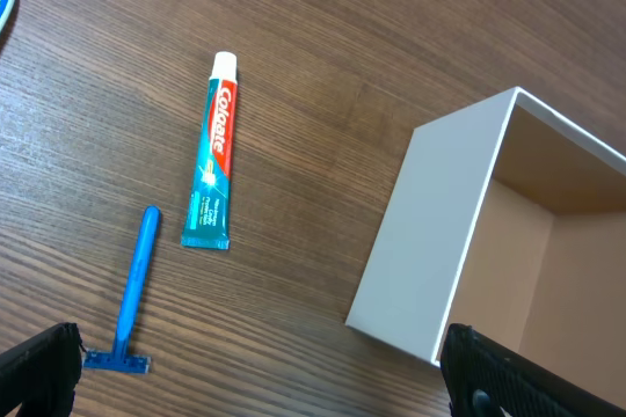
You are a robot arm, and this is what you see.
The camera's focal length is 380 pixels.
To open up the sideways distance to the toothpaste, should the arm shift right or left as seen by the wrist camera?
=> right
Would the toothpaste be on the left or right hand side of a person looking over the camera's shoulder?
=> left
